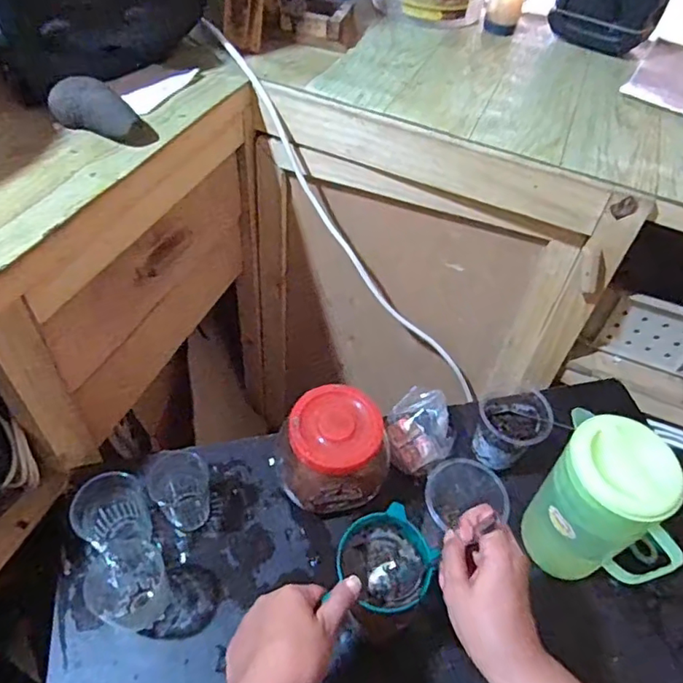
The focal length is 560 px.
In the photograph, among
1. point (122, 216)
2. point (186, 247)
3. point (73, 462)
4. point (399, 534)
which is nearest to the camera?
point (399, 534)

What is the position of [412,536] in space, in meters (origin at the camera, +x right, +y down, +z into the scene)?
(0.067, 0.183, 0.539)

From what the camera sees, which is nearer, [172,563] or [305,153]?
[172,563]

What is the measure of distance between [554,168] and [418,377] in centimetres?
53.9

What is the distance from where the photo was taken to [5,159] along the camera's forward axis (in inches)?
25.15

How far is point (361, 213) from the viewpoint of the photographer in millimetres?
913

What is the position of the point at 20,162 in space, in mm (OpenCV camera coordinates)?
(-366, -205, 641)

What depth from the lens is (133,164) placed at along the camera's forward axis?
638 millimetres

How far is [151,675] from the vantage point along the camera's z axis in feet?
1.973

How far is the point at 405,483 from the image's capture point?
72.8 cm

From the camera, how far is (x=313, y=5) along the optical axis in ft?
2.979

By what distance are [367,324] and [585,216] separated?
18.47 inches

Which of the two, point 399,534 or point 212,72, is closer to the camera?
point 399,534

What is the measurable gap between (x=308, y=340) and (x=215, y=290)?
0.250 m

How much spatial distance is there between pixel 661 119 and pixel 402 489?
0.672 meters

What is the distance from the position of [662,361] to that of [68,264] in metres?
0.887

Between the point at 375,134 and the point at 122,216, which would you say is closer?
the point at 122,216

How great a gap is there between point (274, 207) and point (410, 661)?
2.248ft

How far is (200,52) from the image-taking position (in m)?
0.820

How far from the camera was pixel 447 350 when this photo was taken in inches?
40.31

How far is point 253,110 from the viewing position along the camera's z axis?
83.0cm

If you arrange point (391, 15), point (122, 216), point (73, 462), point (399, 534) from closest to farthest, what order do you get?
1. point (399, 534)
2. point (122, 216)
3. point (73, 462)
4. point (391, 15)

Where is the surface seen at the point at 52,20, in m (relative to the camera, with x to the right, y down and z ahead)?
(-0.346, -0.385, 0.658)
